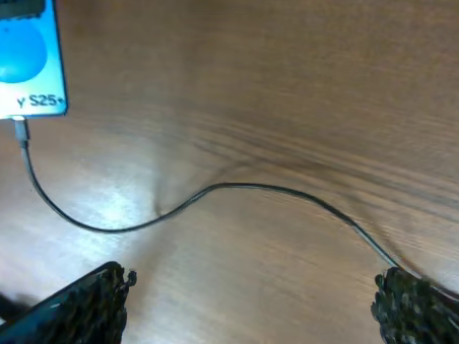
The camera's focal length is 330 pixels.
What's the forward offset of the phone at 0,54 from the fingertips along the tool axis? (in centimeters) Looks like 17.2 cm.
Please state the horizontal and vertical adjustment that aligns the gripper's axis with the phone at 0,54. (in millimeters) Aligning the claw with the phone at 0,54 in the gripper's frame takes 185 mm to the left and 43 mm up.
